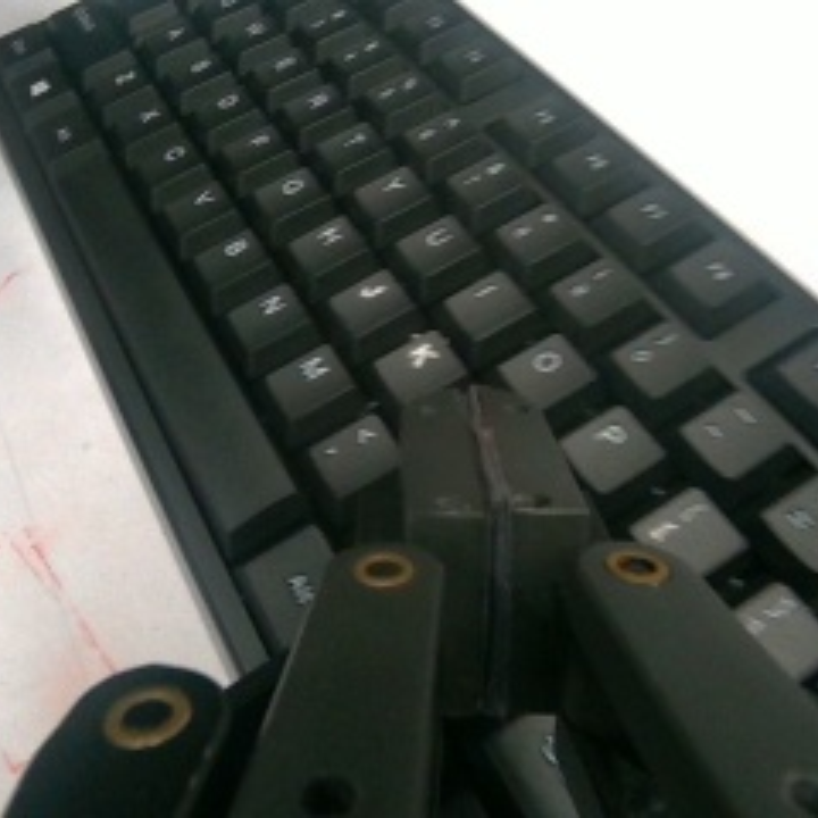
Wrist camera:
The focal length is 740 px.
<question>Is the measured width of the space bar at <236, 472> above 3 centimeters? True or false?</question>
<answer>False.</answer>
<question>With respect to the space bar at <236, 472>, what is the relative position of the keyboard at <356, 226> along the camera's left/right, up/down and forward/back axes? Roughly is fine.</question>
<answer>Right 2 centimeters / up 5 centimeters / forward 3 centimeters.</answer>
